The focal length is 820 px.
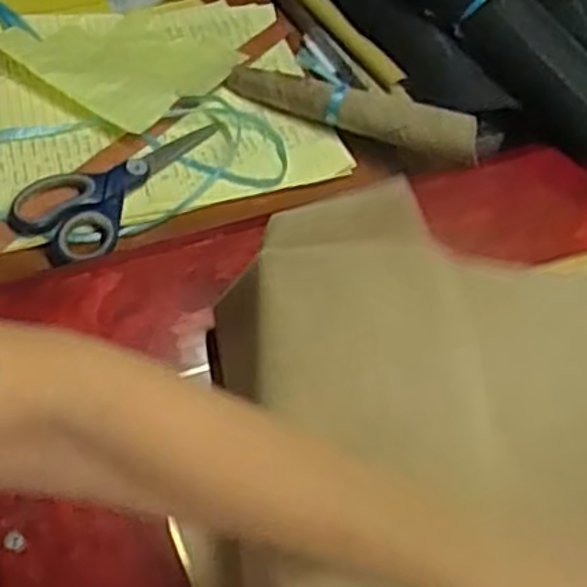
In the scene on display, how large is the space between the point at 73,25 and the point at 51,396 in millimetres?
481

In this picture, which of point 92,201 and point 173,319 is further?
point 92,201

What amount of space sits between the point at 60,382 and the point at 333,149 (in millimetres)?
416

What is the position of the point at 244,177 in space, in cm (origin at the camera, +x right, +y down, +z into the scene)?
(-3.8, -8.9, 63.1)

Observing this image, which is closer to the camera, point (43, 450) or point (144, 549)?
point (43, 450)

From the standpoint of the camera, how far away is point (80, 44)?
0.662 m

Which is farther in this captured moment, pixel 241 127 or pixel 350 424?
pixel 241 127

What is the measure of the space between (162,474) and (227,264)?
24.6cm

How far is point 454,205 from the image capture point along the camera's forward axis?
61.0 centimetres

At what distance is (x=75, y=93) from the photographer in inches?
24.85

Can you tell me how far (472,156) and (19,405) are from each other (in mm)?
448

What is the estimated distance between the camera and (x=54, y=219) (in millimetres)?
565

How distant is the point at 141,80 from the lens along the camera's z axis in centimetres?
65.9

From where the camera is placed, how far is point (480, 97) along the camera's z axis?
69.7cm

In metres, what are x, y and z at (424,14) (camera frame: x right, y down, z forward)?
(0.103, -0.224, 0.670)

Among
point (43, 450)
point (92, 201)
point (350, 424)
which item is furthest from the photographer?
point (92, 201)

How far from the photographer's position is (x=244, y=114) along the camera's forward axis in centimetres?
67.1

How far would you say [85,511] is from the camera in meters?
0.442

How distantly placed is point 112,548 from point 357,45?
0.479m

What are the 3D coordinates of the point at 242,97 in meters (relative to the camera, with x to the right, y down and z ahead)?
(-0.042, -0.164, 0.682)

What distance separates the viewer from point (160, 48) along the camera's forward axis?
699 mm

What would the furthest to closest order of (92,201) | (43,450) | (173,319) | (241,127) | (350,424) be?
(241,127) → (92,201) → (173,319) → (350,424) → (43,450)

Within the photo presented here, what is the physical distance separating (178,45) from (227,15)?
6.3 cm
